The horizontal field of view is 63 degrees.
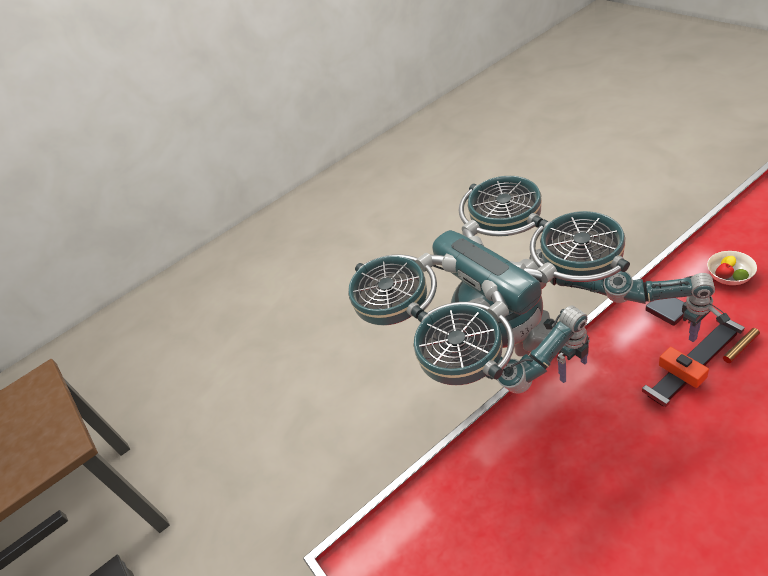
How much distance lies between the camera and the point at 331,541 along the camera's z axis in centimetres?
192.8

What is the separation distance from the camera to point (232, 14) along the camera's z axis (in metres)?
4.049

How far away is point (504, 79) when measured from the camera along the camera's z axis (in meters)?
5.415

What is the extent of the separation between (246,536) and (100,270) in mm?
2282

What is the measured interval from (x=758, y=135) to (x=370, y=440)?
325.3 centimetres

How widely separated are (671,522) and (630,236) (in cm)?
232.0

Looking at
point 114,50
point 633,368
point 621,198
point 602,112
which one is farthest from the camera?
point 602,112

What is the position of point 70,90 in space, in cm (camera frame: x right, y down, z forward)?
(-184.9, -116.5, 368.8)

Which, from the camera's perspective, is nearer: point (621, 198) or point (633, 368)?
point (633, 368)

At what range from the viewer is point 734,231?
2.468m

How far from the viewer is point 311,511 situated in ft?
9.782

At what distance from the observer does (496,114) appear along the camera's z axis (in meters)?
5.053

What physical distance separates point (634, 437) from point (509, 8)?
14.950ft

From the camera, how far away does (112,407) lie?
3.758 meters

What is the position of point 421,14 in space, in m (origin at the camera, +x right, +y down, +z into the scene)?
(0.296, -2.158, 4.933)

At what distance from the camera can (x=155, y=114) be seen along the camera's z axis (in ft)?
13.285

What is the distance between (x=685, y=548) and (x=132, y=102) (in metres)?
3.773

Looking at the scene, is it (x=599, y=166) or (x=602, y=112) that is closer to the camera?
(x=599, y=166)

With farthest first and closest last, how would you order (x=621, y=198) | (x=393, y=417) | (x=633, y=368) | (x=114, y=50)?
(x=621, y=198) → (x=114, y=50) → (x=393, y=417) → (x=633, y=368)

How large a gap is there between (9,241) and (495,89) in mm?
3847

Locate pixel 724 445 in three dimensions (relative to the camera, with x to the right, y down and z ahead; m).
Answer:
(1.026, 0.474, 1.883)

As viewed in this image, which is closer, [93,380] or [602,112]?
[93,380]

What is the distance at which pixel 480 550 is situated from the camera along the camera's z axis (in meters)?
1.832
